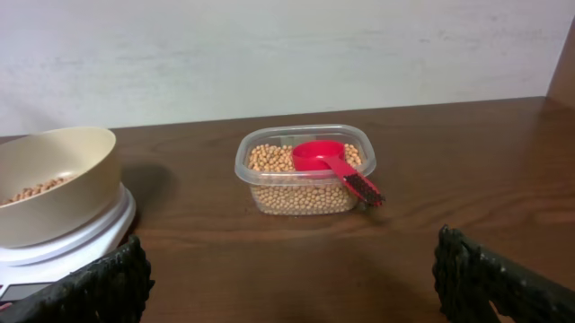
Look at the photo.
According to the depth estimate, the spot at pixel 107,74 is 56 centimetres from the camera.
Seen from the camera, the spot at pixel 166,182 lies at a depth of 44 centimetres.
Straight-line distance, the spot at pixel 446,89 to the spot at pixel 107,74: 69 centimetres.
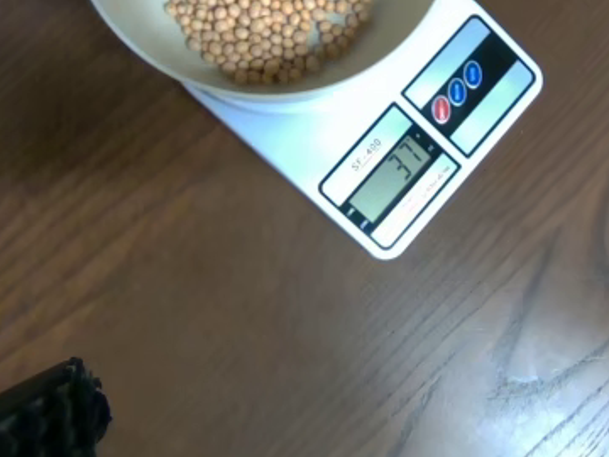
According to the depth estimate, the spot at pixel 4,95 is 34 centimetres from the camera.
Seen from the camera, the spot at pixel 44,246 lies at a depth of 33 centimetres.
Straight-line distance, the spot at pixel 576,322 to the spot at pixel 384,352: 12 centimetres.
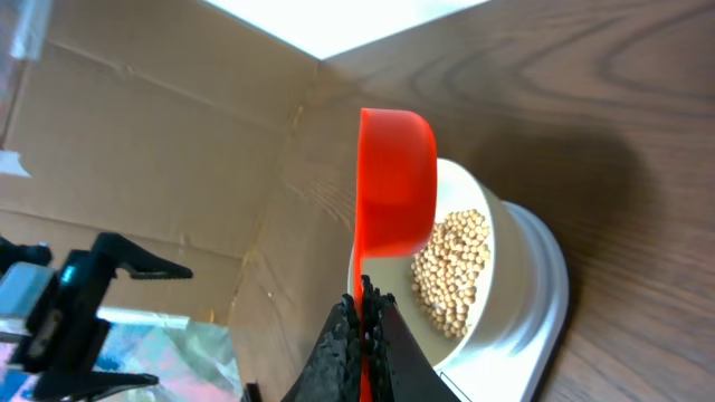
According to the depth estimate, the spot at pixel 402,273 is 36 centimetres from the camera.
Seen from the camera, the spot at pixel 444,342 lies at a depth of 30 centimetres.
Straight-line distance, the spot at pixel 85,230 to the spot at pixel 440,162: 94 centimetres.
